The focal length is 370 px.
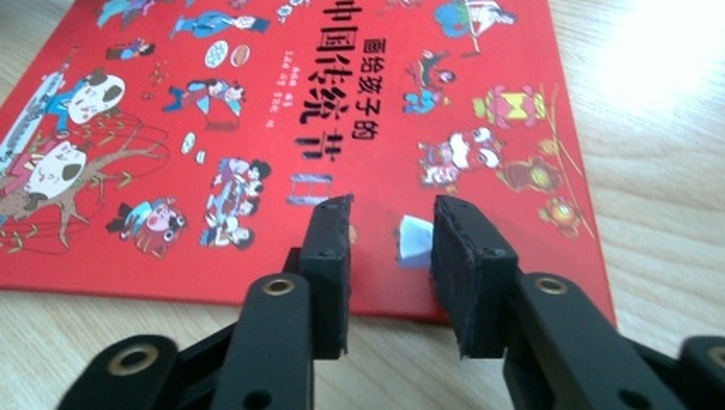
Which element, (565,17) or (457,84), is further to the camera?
(565,17)

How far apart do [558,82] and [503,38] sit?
31 mm

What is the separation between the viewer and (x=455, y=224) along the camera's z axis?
79 mm

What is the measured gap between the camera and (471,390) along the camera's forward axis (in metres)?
0.103

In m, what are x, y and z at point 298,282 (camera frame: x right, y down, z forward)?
(-0.012, 0.014, 0.068)

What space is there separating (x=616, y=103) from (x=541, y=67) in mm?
32

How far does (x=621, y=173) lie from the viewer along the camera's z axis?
0.129 meters

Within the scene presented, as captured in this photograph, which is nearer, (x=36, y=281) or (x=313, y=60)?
(x=36, y=281)

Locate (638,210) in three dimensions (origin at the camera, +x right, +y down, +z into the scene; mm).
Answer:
(91, 2, 122)

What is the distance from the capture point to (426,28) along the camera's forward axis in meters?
0.160

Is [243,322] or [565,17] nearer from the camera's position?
[243,322]

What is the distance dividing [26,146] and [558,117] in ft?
0.703

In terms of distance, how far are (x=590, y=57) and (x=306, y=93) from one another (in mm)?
120

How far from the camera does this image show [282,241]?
0.121 meters

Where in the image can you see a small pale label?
(416, 240)

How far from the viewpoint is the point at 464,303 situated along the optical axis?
7.3 centimetres

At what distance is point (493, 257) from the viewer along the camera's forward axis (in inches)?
2.64

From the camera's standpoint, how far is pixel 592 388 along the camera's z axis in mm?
46
